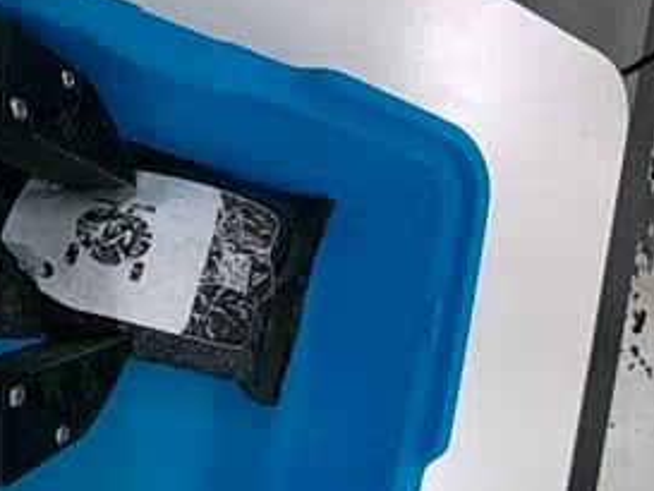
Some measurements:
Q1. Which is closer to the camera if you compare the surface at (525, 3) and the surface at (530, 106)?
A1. The surface at (530, 106).

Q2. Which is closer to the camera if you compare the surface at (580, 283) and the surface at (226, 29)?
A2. The surface at (226, 29).

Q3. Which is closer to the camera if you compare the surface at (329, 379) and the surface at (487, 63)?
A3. The surface at (329, 379).

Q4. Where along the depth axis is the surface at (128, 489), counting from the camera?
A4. 20.8 cm.

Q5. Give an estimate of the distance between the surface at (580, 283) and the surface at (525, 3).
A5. 129.2 cm.

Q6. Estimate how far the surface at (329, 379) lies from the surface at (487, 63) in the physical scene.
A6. 19.7 cm.

